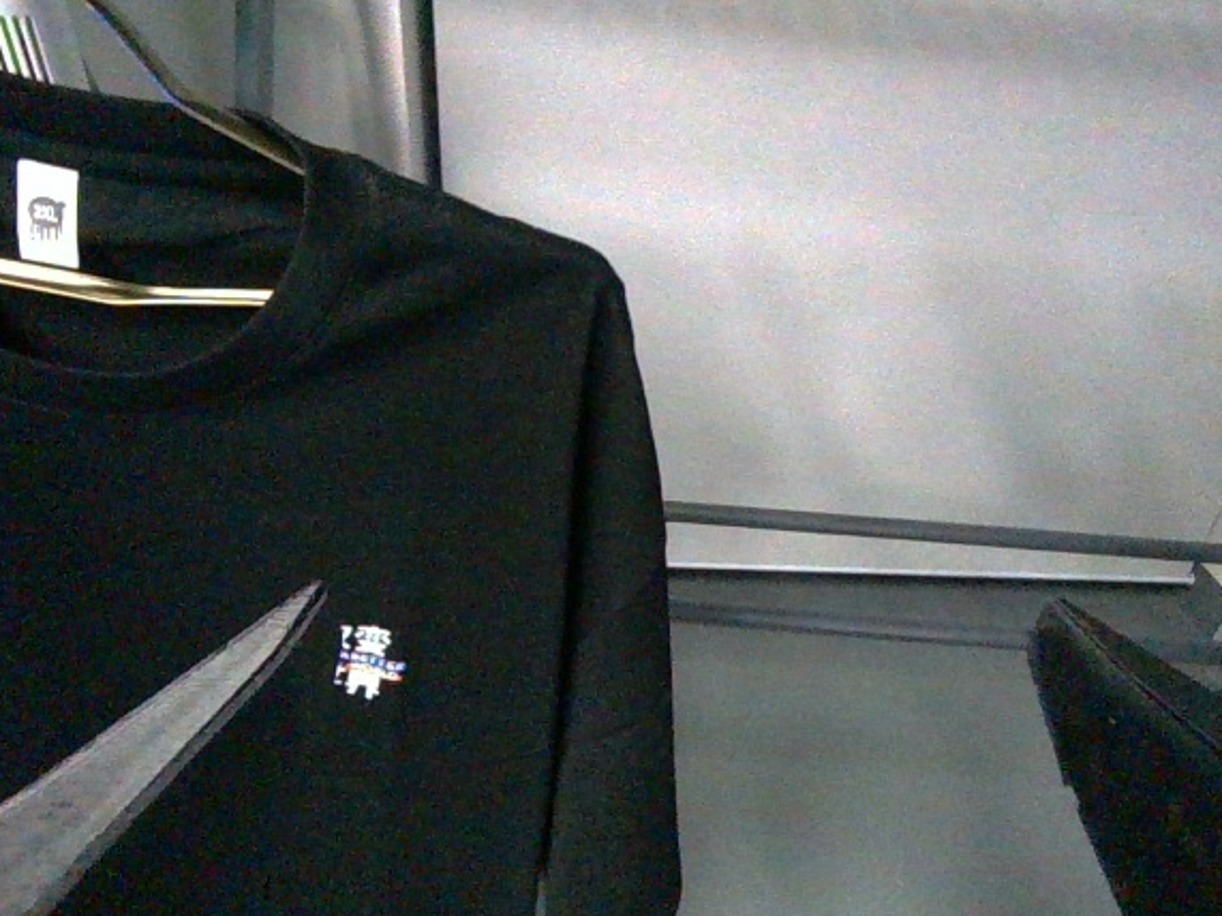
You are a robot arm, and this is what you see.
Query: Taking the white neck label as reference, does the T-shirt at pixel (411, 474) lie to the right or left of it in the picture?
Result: Right
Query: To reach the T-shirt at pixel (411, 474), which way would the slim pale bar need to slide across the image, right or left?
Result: Right
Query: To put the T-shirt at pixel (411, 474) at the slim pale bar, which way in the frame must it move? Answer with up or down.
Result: Up
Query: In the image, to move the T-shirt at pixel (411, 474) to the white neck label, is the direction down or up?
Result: Up
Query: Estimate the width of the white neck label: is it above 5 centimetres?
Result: No
